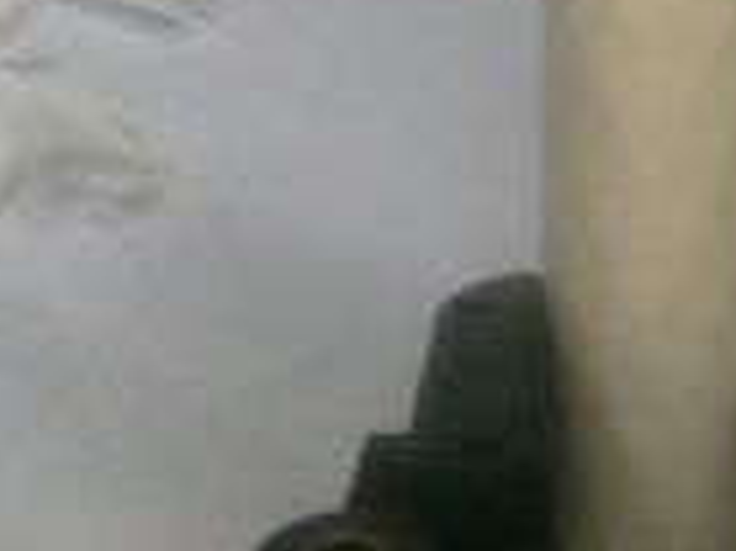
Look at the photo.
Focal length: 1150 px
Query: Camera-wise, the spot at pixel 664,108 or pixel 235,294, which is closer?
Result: the spot at pixel 664,108
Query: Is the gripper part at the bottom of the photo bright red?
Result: No, it's dark grey or black
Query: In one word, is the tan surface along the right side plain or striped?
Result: Plain
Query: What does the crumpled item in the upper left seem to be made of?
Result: Thin fabric or plastic
